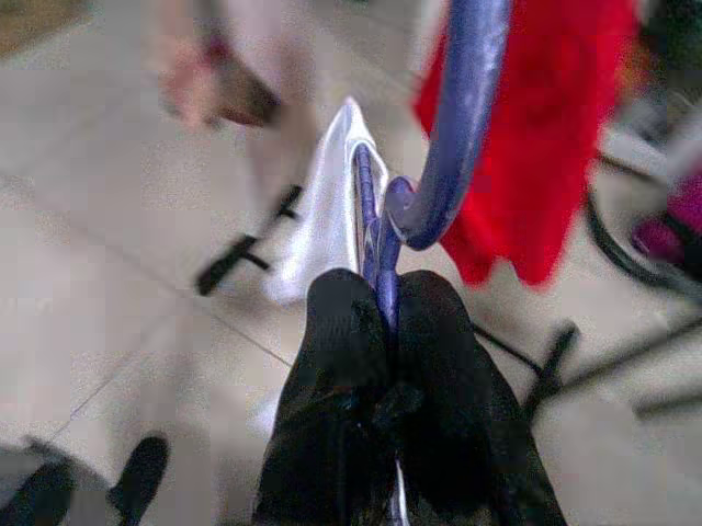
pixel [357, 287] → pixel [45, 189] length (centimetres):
116.2
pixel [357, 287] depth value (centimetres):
8.0
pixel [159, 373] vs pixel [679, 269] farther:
pixel [679, 269]
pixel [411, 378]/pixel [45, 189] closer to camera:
pixel [411, 378]
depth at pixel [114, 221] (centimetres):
95.8
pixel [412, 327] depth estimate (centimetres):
7.5
